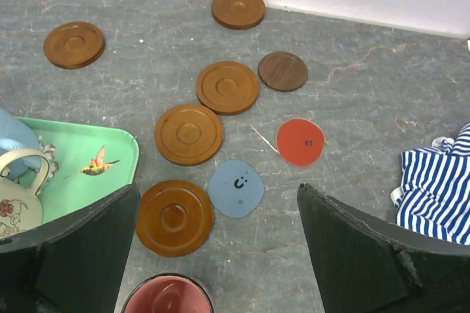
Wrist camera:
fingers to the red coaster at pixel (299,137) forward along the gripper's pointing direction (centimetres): 23.7
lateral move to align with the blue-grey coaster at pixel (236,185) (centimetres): 2.6 to the right
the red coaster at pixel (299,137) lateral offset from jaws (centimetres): 13.2 to the right
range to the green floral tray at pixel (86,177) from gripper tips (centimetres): 34.1
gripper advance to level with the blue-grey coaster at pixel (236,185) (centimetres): 15.4
